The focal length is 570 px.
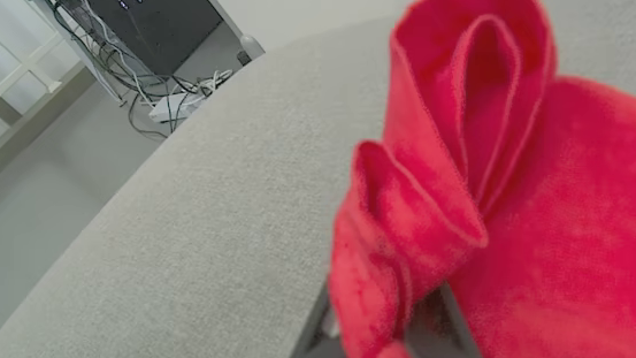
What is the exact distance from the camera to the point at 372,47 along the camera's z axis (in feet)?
1.41

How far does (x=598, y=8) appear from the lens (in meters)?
0.31

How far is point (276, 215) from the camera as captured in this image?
0.31 meters

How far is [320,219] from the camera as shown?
28.0 cm

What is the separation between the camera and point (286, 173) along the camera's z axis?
0.34m

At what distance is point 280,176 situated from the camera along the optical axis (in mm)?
341
